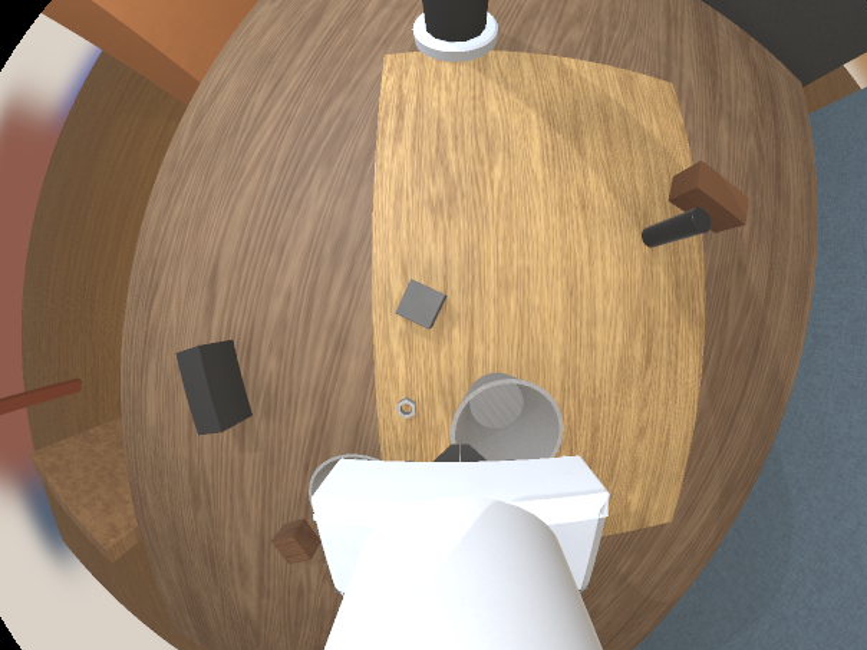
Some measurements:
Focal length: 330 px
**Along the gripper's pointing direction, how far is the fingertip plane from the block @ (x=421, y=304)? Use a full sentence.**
Ignoring sideways offset, the block @ (x=421, y=304) is ahead of the fingertips along the gripper's pointing direction by 4.2 inches.

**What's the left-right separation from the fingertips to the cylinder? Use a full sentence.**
Measured left/right from the fingertips, the cylinder sits 6.9 inches to the right.

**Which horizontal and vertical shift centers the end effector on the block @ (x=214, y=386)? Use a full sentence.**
Getting the TCP in line with the block @ (x=214, y=386) takes 9.0 inches to the left and 0.0 inches up.

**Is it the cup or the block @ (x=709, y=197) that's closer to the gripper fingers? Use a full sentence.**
Weighing the cup against the block @ (x=709, y=197), the one closer to the hand is the cup.

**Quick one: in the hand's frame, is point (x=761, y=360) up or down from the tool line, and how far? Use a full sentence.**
Measured in the wrist cam image, point (x=761, y=360)'s vertical distance from the end effector's aim line is 0.6 inches up.

